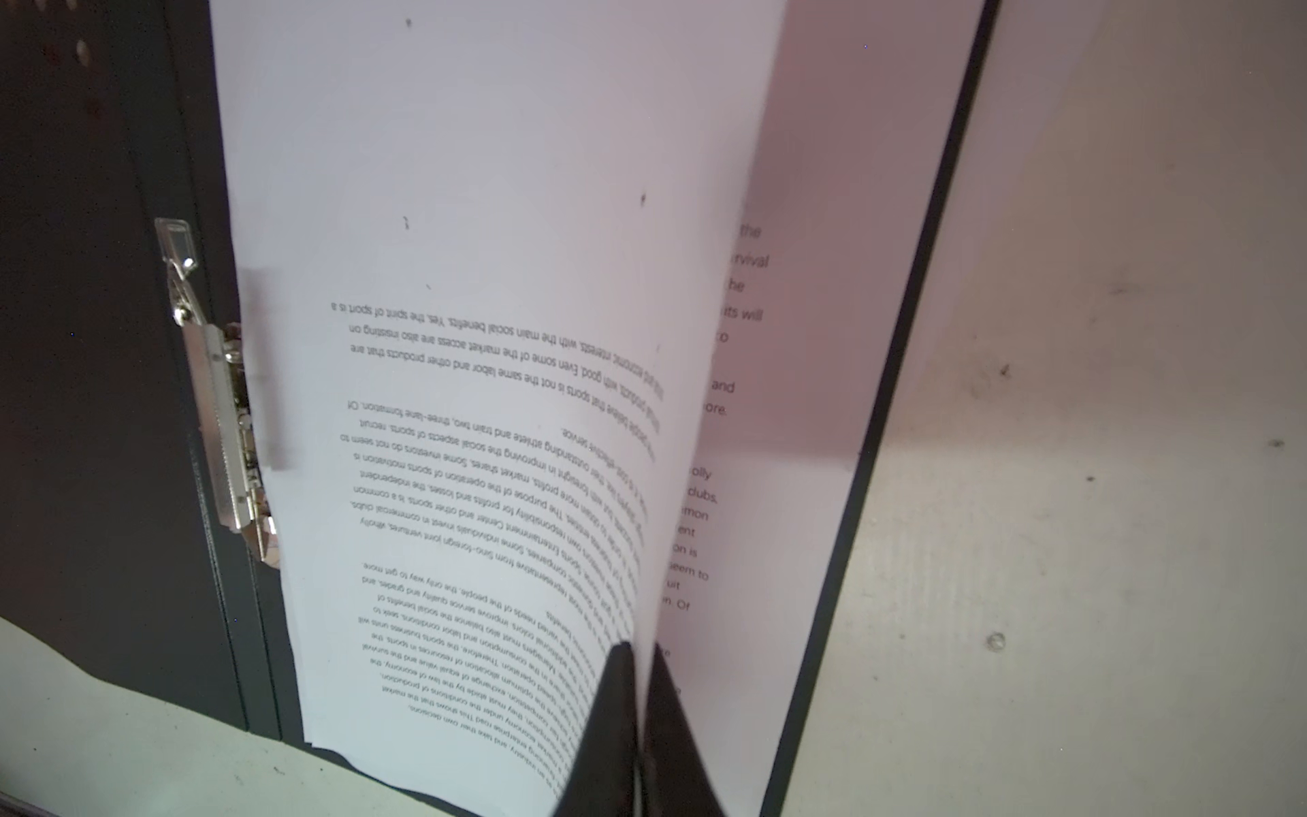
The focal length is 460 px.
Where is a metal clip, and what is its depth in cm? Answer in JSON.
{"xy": [215, 359], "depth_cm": 15.6}
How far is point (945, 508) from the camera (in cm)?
12.3
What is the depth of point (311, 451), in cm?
17.8
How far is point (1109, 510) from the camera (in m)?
0.113
